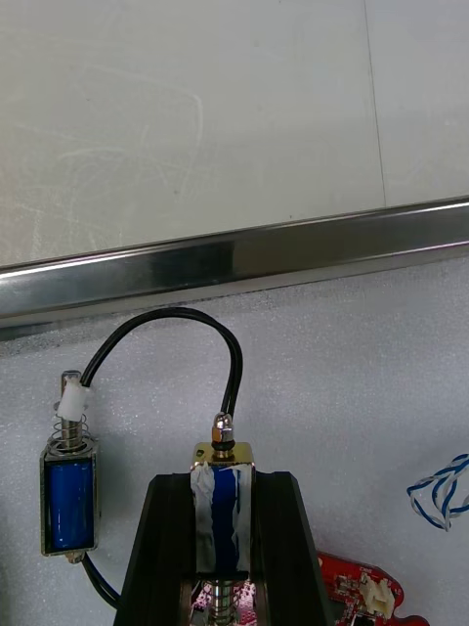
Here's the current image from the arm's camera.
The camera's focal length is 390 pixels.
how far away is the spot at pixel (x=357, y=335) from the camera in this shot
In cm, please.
13 cm

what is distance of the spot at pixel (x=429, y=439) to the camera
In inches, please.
5 in

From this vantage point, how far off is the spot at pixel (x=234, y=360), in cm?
12 cm

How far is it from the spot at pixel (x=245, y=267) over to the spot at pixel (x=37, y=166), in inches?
3 in

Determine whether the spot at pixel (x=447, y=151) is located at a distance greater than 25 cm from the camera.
no

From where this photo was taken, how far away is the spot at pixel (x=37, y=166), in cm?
12 cm

